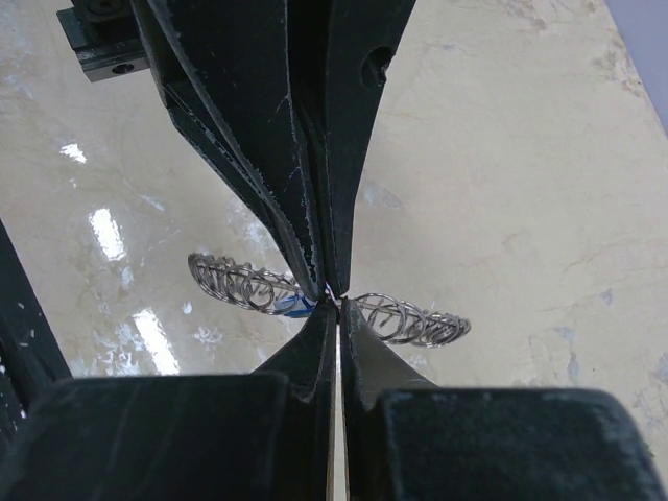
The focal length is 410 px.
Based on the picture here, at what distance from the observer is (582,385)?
0.446 m

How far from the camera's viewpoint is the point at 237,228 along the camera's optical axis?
1.266 ft

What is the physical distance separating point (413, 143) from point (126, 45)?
0.352 m

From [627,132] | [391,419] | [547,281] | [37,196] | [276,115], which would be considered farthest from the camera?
[627,132]

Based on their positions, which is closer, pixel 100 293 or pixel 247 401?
pixel 247 401

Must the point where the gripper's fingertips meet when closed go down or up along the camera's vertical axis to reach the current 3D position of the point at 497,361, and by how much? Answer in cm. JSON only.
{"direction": "down", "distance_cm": 9.2}

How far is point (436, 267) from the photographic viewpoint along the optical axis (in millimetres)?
424

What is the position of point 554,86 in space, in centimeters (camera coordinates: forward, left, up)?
(47.7, -25.0, 20.1)

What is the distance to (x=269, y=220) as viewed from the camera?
0.450 feet

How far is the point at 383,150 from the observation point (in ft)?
1.392

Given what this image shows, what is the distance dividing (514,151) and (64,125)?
0.451m

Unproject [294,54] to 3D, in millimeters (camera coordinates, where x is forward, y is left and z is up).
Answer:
(84, 10, 41)

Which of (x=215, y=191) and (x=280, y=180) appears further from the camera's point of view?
(x=215, y=191)

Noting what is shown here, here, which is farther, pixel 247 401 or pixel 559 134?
pixel 559 134

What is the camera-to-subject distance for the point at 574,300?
45.4 cm

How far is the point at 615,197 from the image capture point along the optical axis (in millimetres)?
479

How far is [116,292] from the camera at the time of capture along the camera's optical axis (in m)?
0.359

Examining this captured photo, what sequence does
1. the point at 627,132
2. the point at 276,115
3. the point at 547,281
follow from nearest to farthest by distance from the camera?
1. the point at 276,115
2. the point at 547,281
3. the point at 627,132

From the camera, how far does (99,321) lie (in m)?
0.354

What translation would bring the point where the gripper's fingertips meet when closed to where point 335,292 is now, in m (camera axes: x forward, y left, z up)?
(-0.010, 0.001, 0.006)

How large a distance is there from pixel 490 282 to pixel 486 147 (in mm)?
148

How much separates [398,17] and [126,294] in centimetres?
35.4

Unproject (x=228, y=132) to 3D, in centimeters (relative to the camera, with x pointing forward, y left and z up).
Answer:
(8.3, 2.3, 2.5)

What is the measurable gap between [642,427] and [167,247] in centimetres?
54.1

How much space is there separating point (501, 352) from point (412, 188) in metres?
0.195

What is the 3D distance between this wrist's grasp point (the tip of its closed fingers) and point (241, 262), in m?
0.252

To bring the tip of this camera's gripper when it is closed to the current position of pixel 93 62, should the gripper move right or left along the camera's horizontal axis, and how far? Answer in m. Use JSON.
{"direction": "left", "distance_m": 0.067}
